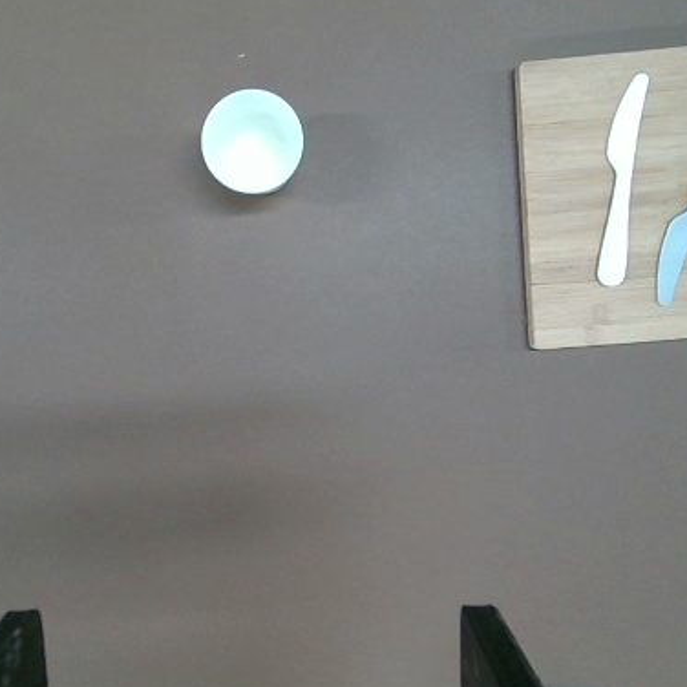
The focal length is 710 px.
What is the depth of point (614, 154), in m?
0.58
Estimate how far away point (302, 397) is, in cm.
62.7
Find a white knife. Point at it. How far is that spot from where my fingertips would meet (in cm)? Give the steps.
Where the fingertips would meet: pixel (252, 620), depth: about 16.4 cm
White knife: pixel (625, 130), depth: about 58.1 cm
Ahead = object depth - fingertip depth = 58.1 - 16.4 = 41.7 cm
Right of the fingertips: about 28.2 cm
Down from the fingertips: about -25.2 cm
Distance = sqrt(ahead^2 + right^2 + down^2) = sqrt(41.7^2 + 28.2^2 + (-25.2)^2) = 56.3 cm
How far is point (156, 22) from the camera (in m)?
0.60
